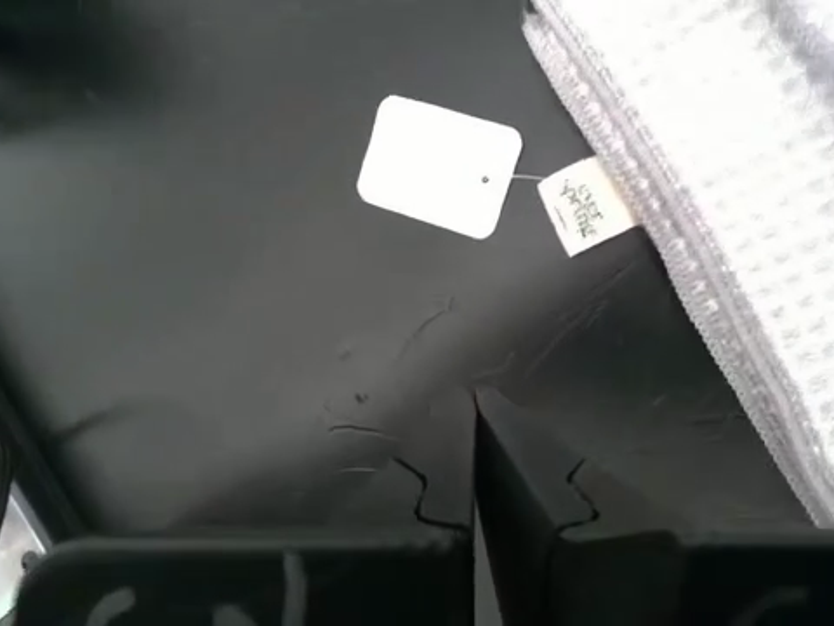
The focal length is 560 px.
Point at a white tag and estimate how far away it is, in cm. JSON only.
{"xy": [442, 153], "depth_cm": 18.0}
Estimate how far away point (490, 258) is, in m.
0.179
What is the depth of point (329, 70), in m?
0.191
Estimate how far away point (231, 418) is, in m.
0.218
